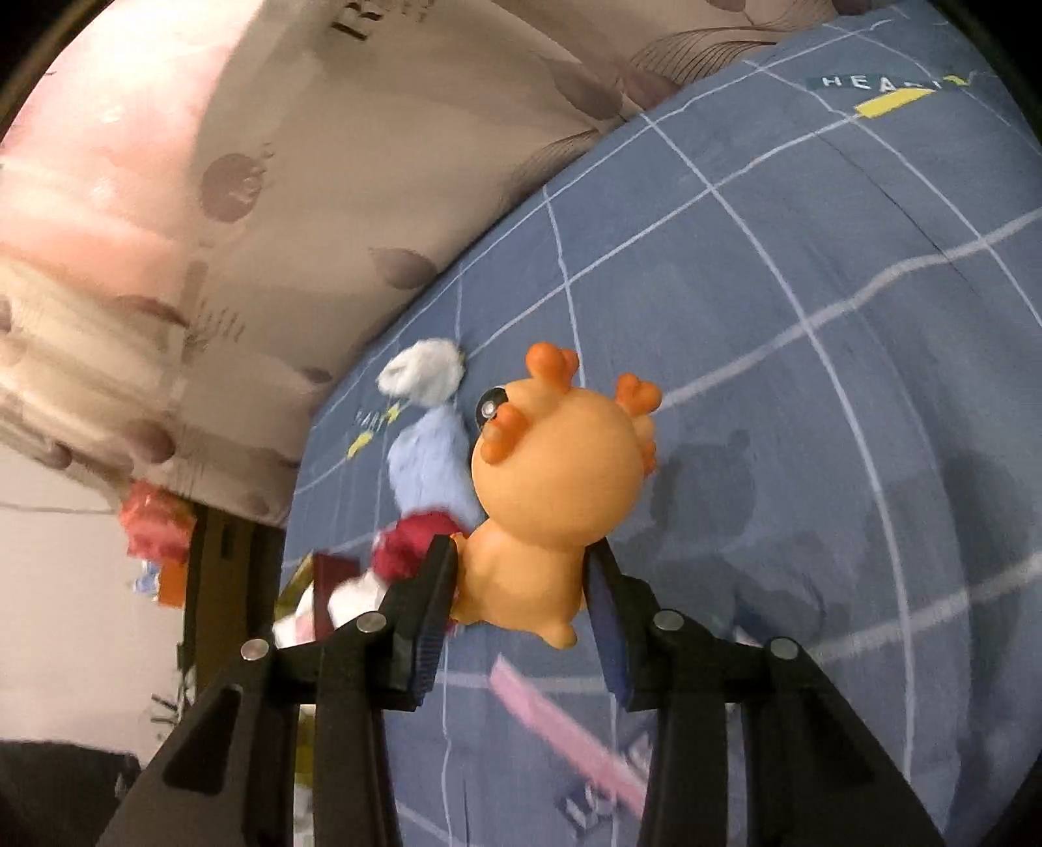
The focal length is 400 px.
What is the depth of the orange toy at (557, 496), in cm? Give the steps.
Physical span ≈ 4.0 cm
Opposite edges: (473, 475), (626, 514)
Apparent span = √((626 - 473)² + (514 - 475)²) = 158 px
Depth = focal length × physical span / apparent span = 400 × 4.0 / 158 = 10.1 cm
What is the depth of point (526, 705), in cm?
17.3
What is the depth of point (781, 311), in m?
0.144
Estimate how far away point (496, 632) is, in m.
0.206
